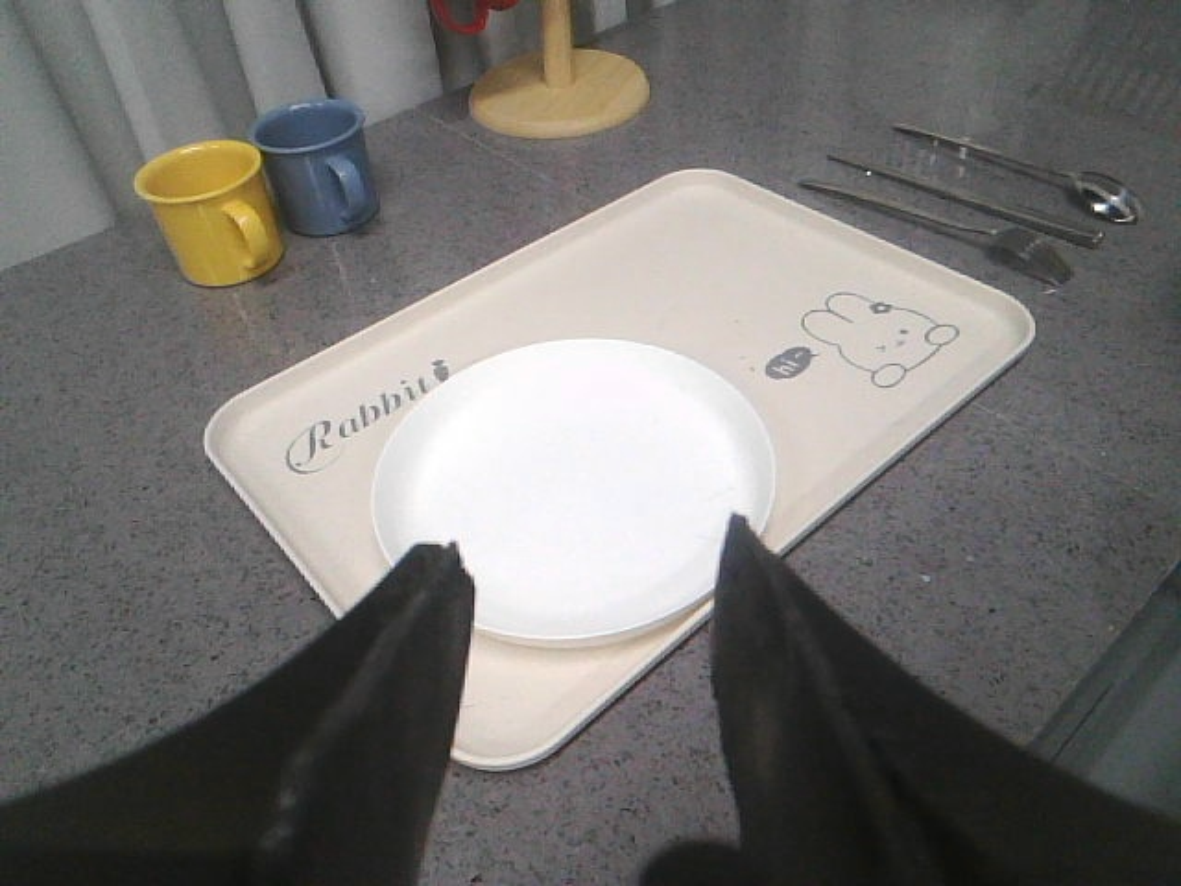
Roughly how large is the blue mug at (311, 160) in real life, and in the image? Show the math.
Real size ≈ 9.2 cm
Endpoints: (301, 101), (325, 234)
Size in the image = √((325 - 301)² + (234 - 101)²) = 135 px
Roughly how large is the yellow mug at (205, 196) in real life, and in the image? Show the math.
Real size ≈ 9.3 cm
Endpoints: (188, 144), (235, 282)
Size in the image = √((235 - 188)² + (282 - 144)²) = 146 px
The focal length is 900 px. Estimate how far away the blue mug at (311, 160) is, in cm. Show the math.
Distance = focal length × real size / size in the image = 900 × 9.2 / 135 = 61.3 cm
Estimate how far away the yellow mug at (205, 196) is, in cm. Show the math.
Distance = focal length × real size / size in the image = 900 × 9.3 / 146 = 57.3 cm
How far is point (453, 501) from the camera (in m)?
0.42
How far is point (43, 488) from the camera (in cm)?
45.9
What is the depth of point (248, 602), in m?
0.40
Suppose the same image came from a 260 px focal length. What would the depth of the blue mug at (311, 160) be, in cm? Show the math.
Distance = focal length × real size / size in the image = 260 × 9.2 / 135 = 17.7 cm
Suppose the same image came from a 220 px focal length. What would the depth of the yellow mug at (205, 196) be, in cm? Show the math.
Distance = focal length × real size / size in the image = 220 × 9.3 / 146 = 14.0 cm
